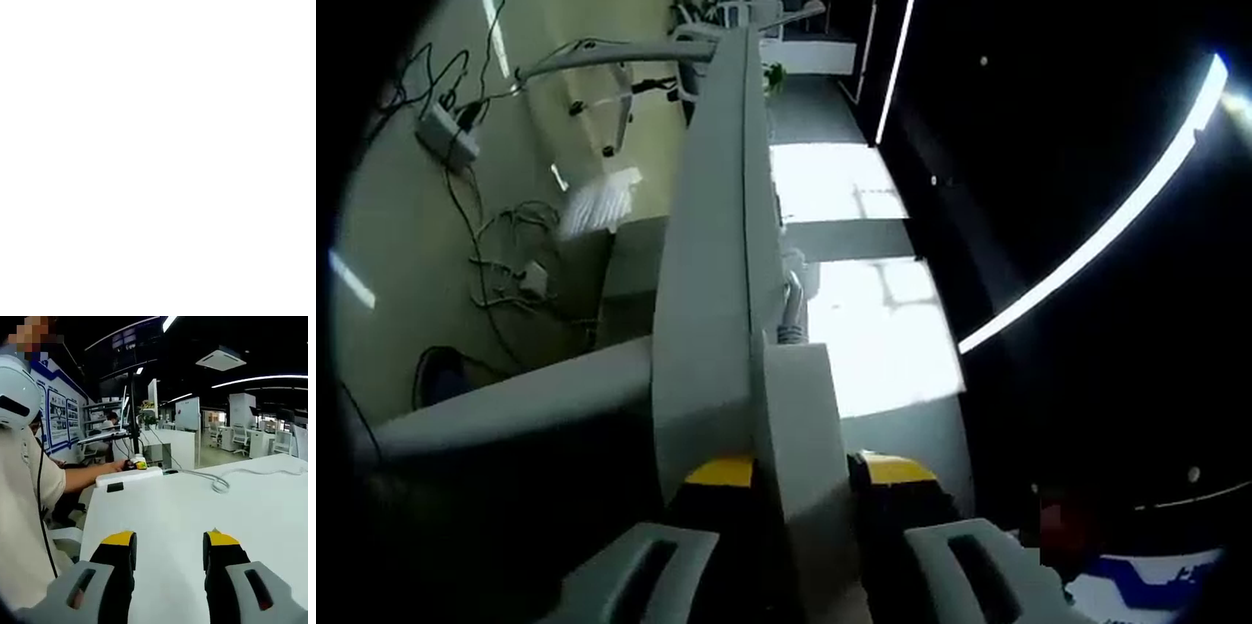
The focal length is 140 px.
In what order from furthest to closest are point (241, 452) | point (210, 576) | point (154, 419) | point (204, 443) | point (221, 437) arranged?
point (204, 443)
point (221, 437)
point (241, 452)
point (154, 419)
point (210, 576)

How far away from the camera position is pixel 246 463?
49.5 cm

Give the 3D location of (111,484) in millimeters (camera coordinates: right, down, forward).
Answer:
(-132, 44, 408)

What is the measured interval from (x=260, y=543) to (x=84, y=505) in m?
1.650

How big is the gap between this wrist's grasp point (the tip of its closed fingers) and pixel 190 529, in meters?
0.102

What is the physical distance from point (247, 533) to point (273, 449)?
3497 mm

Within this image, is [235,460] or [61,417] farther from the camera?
[235,460]

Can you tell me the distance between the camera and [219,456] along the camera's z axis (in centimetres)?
339.3

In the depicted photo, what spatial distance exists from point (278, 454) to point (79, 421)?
181.23 inches

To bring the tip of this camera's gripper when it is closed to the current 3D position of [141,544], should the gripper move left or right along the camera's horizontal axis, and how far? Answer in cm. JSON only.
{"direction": "left", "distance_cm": 4.7}

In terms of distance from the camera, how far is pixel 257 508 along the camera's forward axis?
22.0cm

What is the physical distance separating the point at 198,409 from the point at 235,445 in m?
2.424

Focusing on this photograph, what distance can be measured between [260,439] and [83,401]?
572.6 centimetres

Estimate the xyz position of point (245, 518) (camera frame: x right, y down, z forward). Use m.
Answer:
(0.173, 0.094, 0.204)

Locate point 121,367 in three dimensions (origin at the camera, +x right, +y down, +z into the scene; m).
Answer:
(-0.209, -0.594, 0.606)

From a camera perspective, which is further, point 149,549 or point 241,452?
point 241,452

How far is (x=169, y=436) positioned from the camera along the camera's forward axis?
6.030ft

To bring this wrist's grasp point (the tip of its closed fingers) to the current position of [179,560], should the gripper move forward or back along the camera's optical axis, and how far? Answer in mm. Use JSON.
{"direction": "forward", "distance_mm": 28}

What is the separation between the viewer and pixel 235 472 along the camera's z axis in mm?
413

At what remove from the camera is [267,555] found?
114mm

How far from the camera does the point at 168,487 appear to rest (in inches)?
14.46

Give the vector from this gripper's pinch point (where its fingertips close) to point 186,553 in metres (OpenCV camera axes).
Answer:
(0.017, 0.063, 0.037)

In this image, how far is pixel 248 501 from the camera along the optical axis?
0.251 m

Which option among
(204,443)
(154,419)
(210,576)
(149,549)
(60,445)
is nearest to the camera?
(210,576)

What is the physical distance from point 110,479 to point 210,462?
115.26 inches

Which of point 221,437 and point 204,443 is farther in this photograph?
point 204,443

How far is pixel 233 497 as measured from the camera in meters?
0.278
